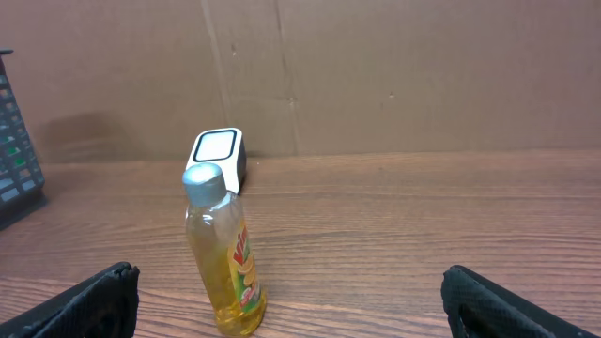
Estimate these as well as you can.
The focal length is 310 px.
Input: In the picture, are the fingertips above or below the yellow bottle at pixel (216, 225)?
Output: Below
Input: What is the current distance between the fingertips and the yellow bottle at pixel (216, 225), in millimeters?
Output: Around 157 mm
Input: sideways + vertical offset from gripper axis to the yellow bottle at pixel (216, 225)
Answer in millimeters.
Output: 65 mm to the left, 69 mm down
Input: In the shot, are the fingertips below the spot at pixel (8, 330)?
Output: No
